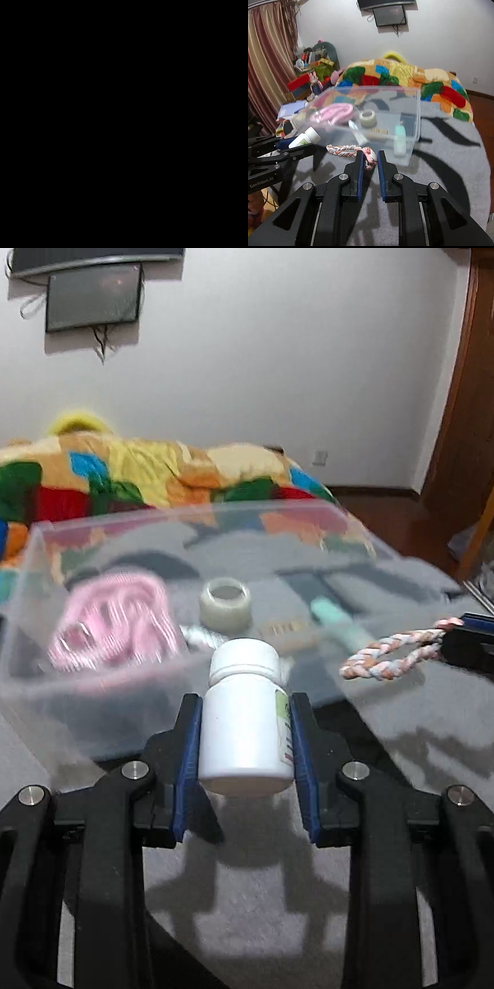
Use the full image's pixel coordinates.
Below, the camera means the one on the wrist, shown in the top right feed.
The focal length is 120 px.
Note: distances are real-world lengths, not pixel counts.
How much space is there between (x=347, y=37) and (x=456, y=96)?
1687 millimetres

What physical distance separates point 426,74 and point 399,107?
569mm

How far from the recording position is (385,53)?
4.790 feet

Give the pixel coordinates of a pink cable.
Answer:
(335, 112)

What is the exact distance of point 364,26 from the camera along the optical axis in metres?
1.23

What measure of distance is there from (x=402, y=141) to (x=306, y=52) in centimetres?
220.8

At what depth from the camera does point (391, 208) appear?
5.18 inches

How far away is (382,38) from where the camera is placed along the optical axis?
1312mm

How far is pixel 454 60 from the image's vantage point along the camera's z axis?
3.743ft

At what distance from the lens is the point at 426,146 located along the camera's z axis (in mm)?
207

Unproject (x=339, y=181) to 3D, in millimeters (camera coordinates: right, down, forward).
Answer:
(-21, 40, 71)

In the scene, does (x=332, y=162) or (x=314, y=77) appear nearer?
(x=332, y=162)

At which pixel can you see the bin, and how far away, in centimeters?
(418,105), 19.6 centimeters

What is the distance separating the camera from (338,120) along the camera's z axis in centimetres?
25.5

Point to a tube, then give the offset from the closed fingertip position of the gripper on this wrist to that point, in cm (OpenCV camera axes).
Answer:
[359, 133], offset (-1.5, -2.5, 4.0)

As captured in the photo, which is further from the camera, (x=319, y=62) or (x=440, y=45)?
(x=319, y=62)

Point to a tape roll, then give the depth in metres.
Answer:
[368, 118], 0.262 metres

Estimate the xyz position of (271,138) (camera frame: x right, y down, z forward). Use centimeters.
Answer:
(-16.2, 2.4, 14.0)

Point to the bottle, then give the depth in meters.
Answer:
[305, 137], 0.156 meters

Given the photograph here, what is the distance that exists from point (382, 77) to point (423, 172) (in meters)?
0.68

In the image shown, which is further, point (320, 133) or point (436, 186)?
point (320, 133)

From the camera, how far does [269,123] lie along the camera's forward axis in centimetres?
128.8
